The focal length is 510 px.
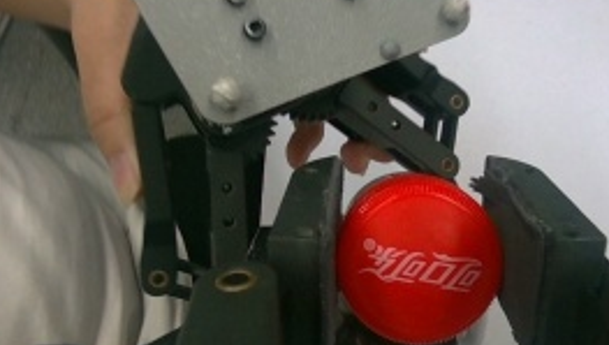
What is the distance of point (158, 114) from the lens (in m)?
0.146

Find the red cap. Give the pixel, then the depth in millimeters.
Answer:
(417, 255), 86 millimeters

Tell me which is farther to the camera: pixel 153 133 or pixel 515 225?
pixel 153 133

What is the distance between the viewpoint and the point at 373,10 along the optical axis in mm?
102

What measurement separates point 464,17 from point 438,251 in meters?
0.052

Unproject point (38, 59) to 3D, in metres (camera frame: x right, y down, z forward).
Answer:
(-0.627, -0.271, 1.279)

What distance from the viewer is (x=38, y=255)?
11.62 inches

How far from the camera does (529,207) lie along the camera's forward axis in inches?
3.10

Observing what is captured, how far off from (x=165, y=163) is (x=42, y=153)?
0.263 meters

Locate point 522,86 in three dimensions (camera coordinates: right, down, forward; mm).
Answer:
(159, -63, 350)

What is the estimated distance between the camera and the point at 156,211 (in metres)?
0.146

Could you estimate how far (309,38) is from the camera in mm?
101

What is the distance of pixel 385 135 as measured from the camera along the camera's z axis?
0.539 feet

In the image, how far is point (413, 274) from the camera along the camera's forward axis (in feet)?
0.282

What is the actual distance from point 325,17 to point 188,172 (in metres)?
0.071

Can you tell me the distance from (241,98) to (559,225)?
6.0 centimetres

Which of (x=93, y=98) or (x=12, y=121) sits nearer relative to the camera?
(x=93, y=98)

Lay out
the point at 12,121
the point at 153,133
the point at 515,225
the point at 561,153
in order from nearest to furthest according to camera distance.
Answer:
1. the point at 515,225
2. the point at 153,133
3. the point at 561,153
4. the point at 12,121
